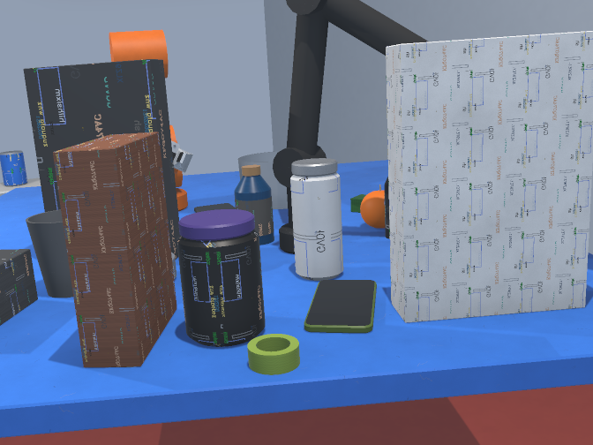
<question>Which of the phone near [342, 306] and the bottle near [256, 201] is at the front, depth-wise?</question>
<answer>The phone is nearer the lens.</answer>
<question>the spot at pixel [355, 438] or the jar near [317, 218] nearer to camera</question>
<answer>The jar near [317, 218] is closest.</answer>
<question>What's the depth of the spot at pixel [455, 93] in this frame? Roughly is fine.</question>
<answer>Somewhere near 62 cm.</answer>
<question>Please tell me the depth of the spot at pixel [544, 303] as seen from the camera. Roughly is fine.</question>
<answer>68 cm or so.</answer>
